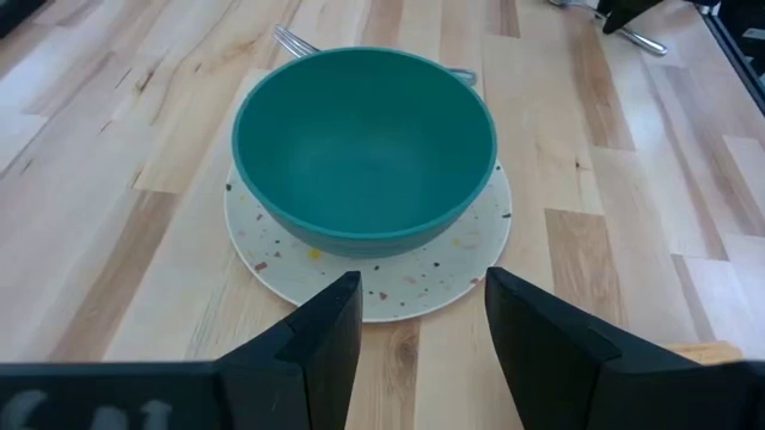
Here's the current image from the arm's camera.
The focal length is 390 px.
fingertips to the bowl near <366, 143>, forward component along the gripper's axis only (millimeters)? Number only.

194

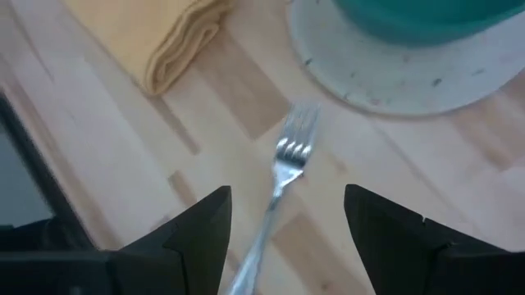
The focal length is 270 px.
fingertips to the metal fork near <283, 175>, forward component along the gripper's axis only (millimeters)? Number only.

116

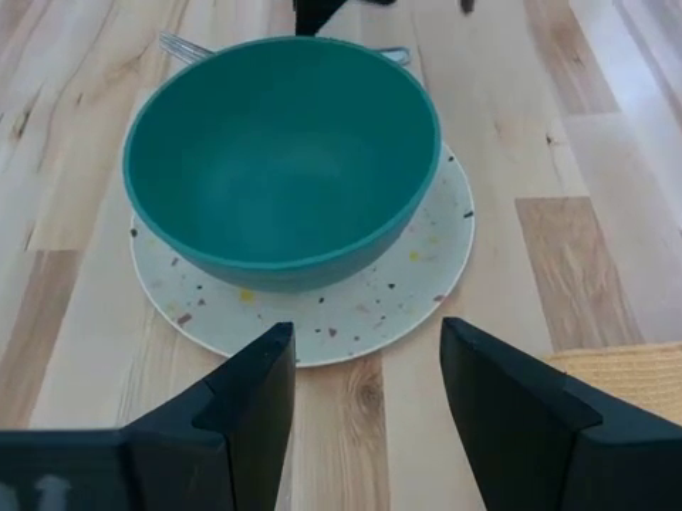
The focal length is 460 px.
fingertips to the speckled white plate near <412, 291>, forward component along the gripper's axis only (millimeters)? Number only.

129

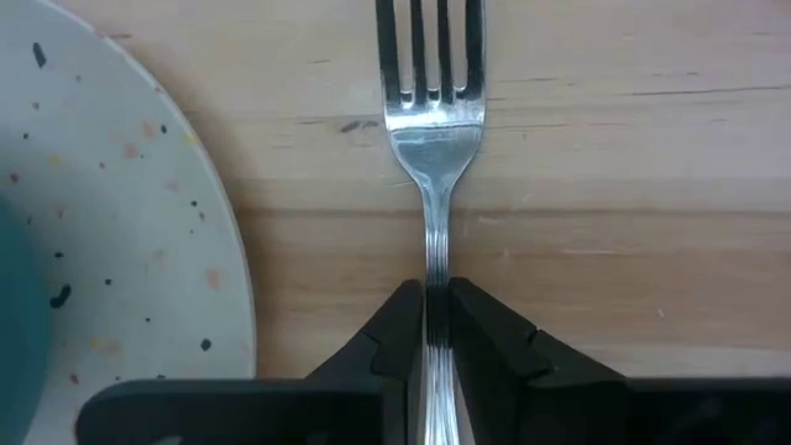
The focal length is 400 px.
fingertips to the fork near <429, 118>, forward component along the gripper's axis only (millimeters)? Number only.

6

